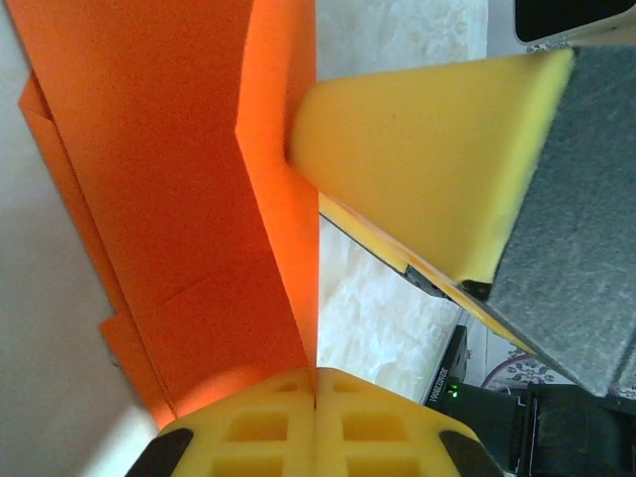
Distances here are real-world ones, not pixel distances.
distance between pixel (20,36) and pixel (550,280) = 9.2 centimetres.
which farther pixel (466,387) vs pixel (550,280) = Pixel (466,387).
nearer to lens (pixel (258,305) / pixel (356,154)) = Pixel (356,154).
measured depth of pixel (605,419) = 29.1 centimetres.
nearer to lens (pixel (350,63) / pixel (20,36)) = Pixel (20,36).
pixel (605,419) distance from pixel (466,387) = 10.2 centimetres.
pixel (350,63) ↔ pixel (356,154) distance = 12.3 centimetres.
